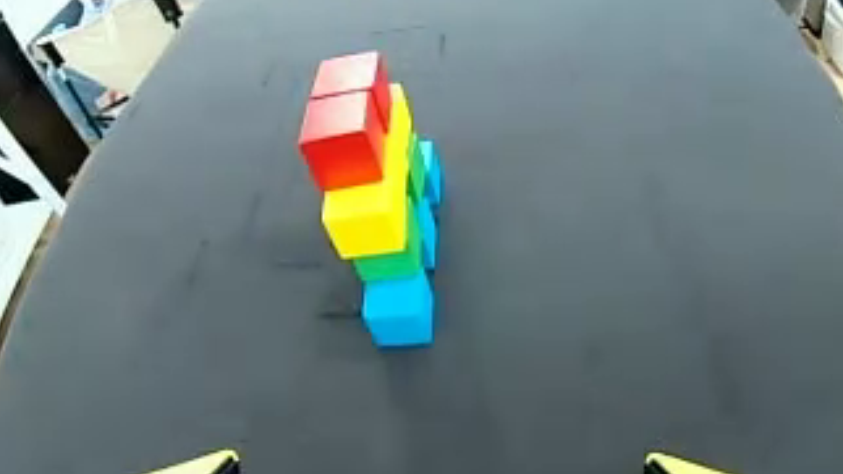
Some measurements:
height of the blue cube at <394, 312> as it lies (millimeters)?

approximately 32 millimetres

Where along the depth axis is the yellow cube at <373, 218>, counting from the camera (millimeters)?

approximately 232 millimetres

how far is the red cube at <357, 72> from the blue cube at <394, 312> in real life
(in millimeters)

approximately 117 millimetres

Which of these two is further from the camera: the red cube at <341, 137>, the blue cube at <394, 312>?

the blue cube

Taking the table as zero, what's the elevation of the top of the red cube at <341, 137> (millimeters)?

approximately 119 millimetres

